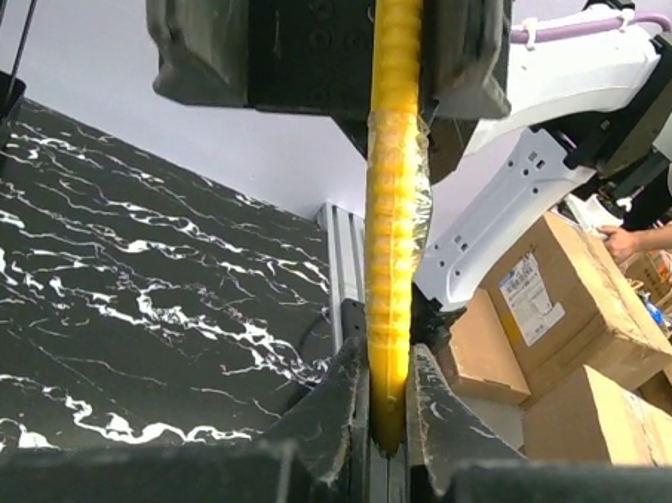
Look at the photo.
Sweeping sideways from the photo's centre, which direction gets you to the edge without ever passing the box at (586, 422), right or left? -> Left.
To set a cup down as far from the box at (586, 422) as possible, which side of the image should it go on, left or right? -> Left.
